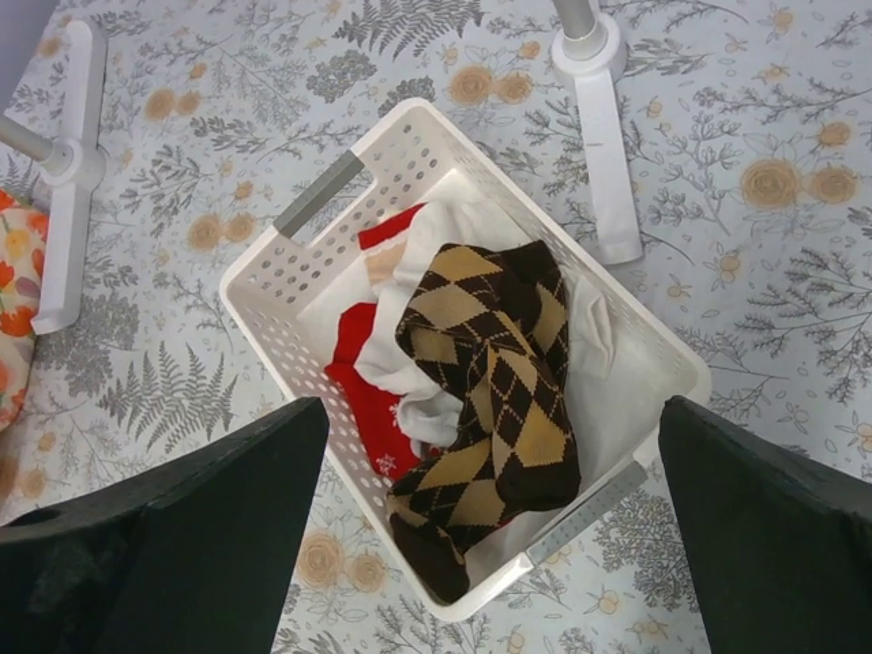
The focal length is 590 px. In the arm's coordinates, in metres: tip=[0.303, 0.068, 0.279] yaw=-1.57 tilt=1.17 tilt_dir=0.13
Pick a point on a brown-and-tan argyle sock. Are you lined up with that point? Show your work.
Brown-and-tan argyle sock: pixel (481, 333)
Where the gripper would land if lowered straight down: (612, 463)
Error right in the image ~ -0.070 m
Error up in the image ~ 0.078 m
Image right, in the arm's axes = (cos(yaw), sin(yaw)) = (cos(-1.57), sin(-1.57)) = (0.001, -1.000)
Image up, in the arm's axes = (-sin(yaw), cos(yaw)) = (1.000, 0.001)
Move = error right * image right + error up * image up = -0.070 * (0.001, -1.000) + 0.078 * (1.000, 0.001) = (0.078, 0.070) m
Target = tip + move = (0.303, 0.068) + (0.078, 0.070) = (0.381, 0.138) m
Distance to move = sqrt(0.078**2 + 0.070**2) = 0.105 m
Lined up (within 0.02 m)? 0.105 >= 0.02, so no
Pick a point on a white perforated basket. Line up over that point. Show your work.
White perforated basket: pixel (425, 164)
Where the gripper would land if lowered straight down: (612, 463)
Error right in the image ~ -0.132 m
Error up in the image ~ 0.236 m
Image right, in the arm's axes = (cos(yaw), sin(yaw)) = (cos(-1.57), sin(-1.57)) = (0.001, -1.000)
Image up, in the arm's axes = (-sin(yaw), cos(yaw)) = (1.000, 0.001)
Move = error right * image right + error up * image up = -0.132 * (0.001, -1.000) + 0.236 * (1.000, 0.001) = (0.236, 0.132) m
Target = tip + move = (0.303, 0.068) + (0.236, 0.132) = (0.539, 0.200) m
Distance to move = sqrt(0.236**2 + 0.132**2) = 0.270 m
Lined up before moving (within 0.02 m)? 0.270 >= 0.02, so no
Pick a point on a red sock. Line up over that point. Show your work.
Red sock: pixel (374, 402)
Where the gripper would land if lowered straight down: (612, 463)
Error right in the image ~ -0.164 m
Error up in the image ~ 0.044 m
Image right, in the arm's axes = (cos(yaw), sin(yaw)) = (cos(-1.57), sin(-1.57)) = (0.001, -1.000)
Image up, in the arm's axes = (-sin(yaw), cos(yaw)) = (1.000, 0.001)
Move = error right * image right + error up * image up = -0.164 * (0.001, -1.000) + 0.044 * (1.000, 0.001) = (0.044, 0.164) m
Target = tip + move = (0.303, 0.068) + (0.044, 0.164) = (0.347, 0.232) m
Distance to move = sqrt(0.044**2 + 0.164**2) = 0.170 m
Lined up before moving (within 0.02 m)? 0.170 >= 0.02, so no
